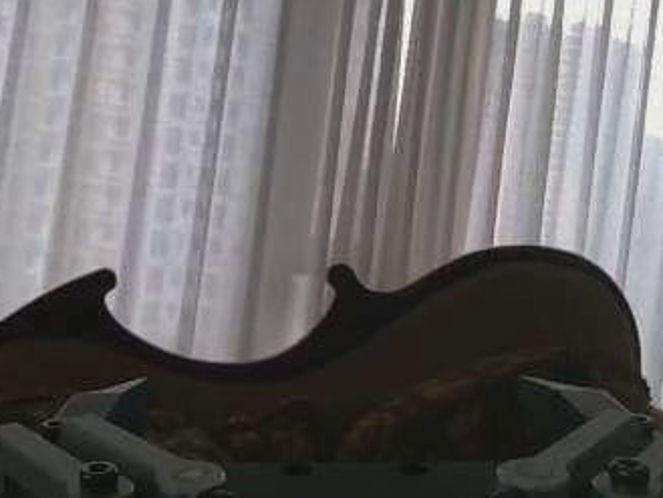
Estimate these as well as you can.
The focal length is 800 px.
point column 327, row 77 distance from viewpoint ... 2.46m
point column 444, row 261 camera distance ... 2.56m
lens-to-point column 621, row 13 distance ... 2.69m
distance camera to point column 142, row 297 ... 2.37m
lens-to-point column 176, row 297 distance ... 2.39m
